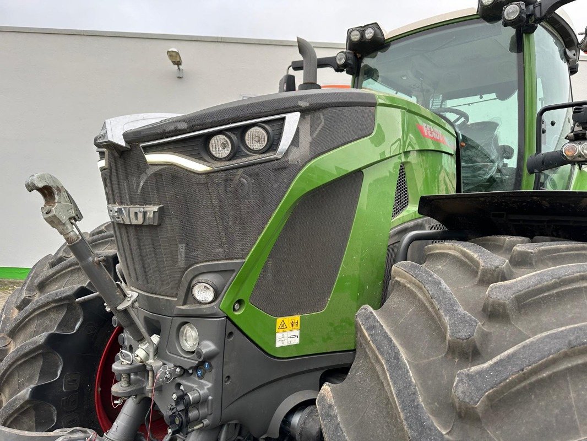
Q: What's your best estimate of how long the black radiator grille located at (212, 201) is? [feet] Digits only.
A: 4.3
